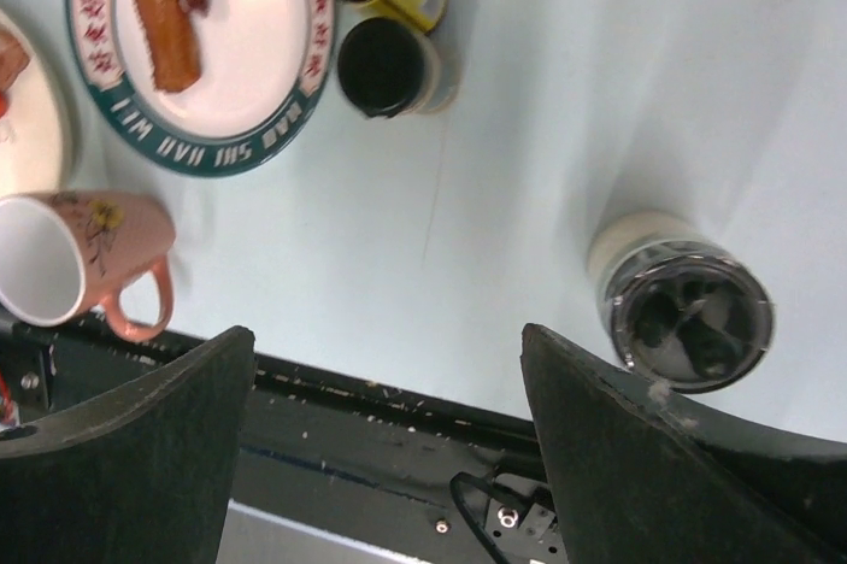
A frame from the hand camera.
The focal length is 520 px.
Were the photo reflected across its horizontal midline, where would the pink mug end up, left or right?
Left.
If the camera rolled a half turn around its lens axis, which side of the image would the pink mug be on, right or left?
Right.
